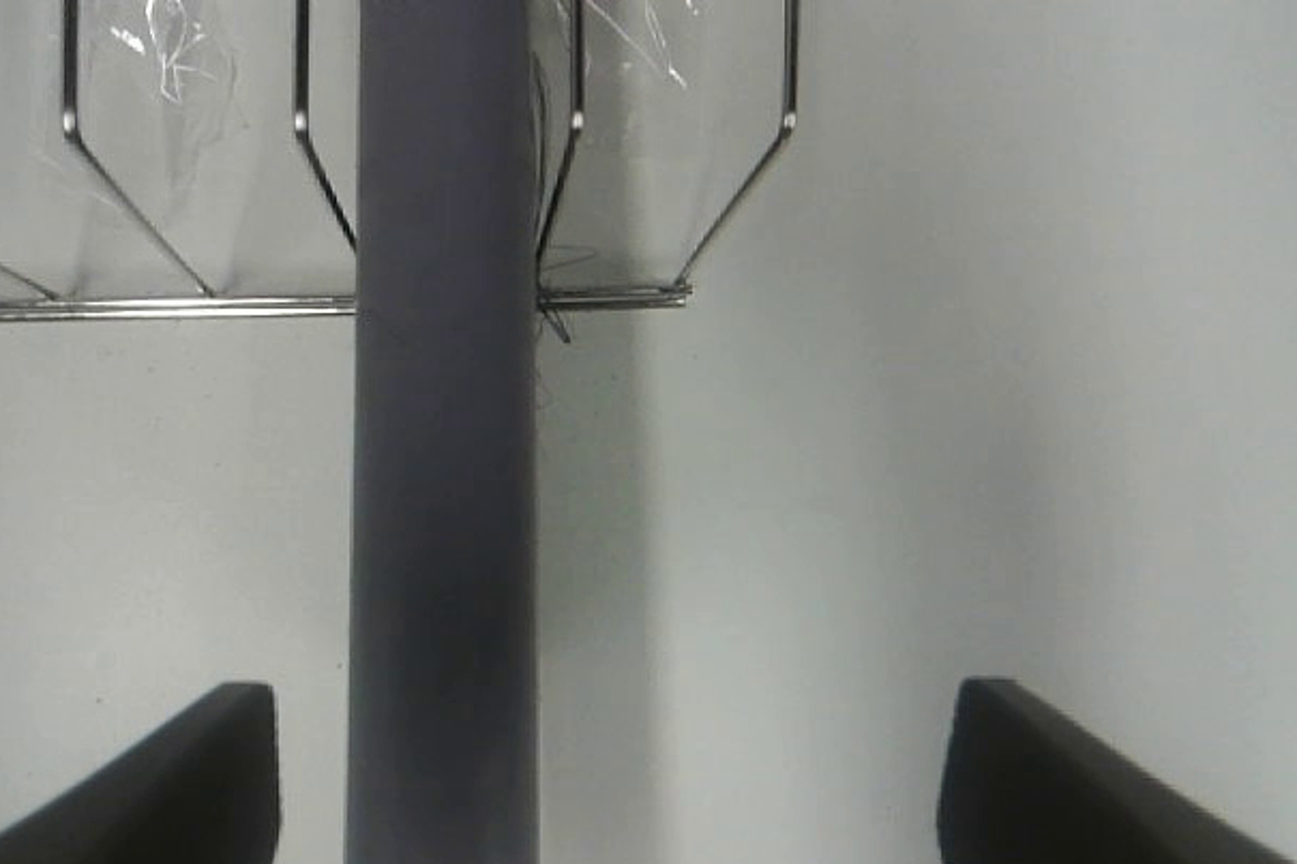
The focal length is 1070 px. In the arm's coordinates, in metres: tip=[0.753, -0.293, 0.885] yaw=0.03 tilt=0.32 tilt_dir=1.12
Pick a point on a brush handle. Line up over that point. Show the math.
Brush handle: pixel (442, 560)
Spot straight below the gripper: (507, 555)
Gap right in the image ≈ -0.018 m
Gap up in the image ≈ 0.017 m
Image right, in the arm's axes = (cos(yaw), sin(yaw)) = (cos(0.03), sin(0.03)) = (1.000, 0.030)
Image up, in the arm's axes = (-sin(yaw), cos(yaw)) = (-0.030, 1.000)
Move = gap right × image right + gap up × image up = -0.018 × (1.000, 0.030) + 0.017 × (-0.030, 1.000) = (-0.019, 0.016) m
Goal = tip + move = (0.753, -0.293) + (-0.019, 0.016) = (0.734, -0.277) m
Length of the move = √((-0.019)² + 0.016²) = 0.025 m
Already lined up (within 0.02 m)? 0.025 ≥ 0.02, so no
